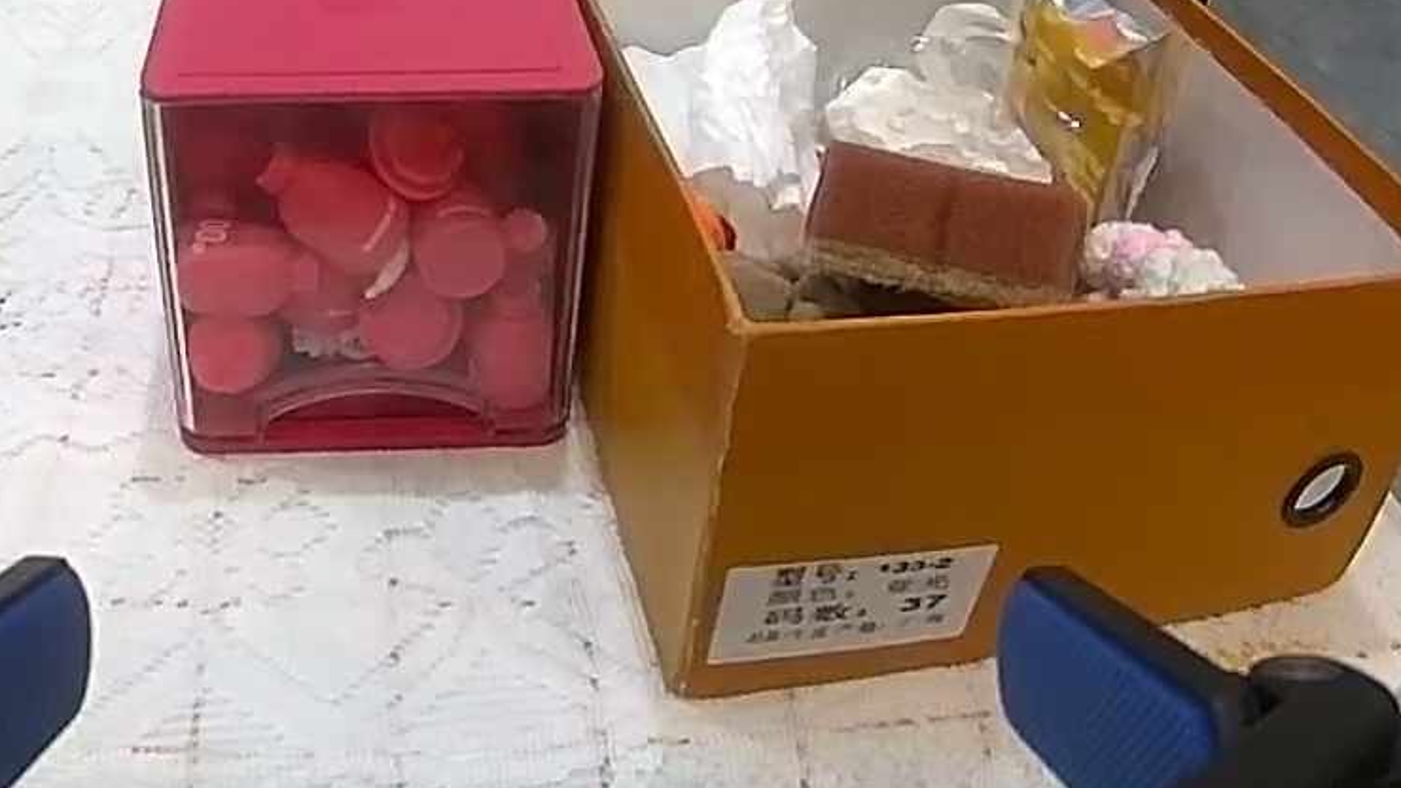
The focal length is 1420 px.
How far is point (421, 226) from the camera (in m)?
0.366
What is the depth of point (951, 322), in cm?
27.3
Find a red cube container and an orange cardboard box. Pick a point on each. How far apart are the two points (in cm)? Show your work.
Red cube container: at (366, 110), depth ≈ 35.1 cm
Orange cardboard box: at (830, 495), depth ≈ 29.1 cm
Offset in the image plane ≈ 13.6 cm
Depth offset = 35.1 - 29.1 = 6.0 cm
Straight-line distance = √(offset in the image plane² + depth offset²) = √(13.6² + 6.0²) = 14.9 cm
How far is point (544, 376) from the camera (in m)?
0.395
